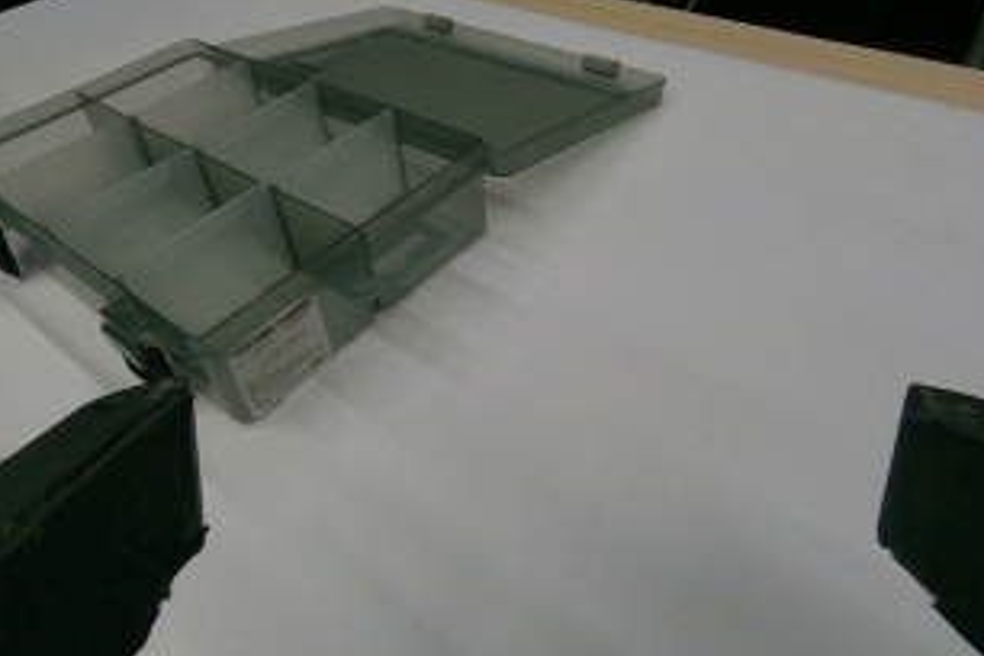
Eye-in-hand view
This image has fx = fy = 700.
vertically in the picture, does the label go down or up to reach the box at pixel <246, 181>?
up
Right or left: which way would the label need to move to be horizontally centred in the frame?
right
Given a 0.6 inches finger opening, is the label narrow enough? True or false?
false
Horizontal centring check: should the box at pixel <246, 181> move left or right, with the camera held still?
right
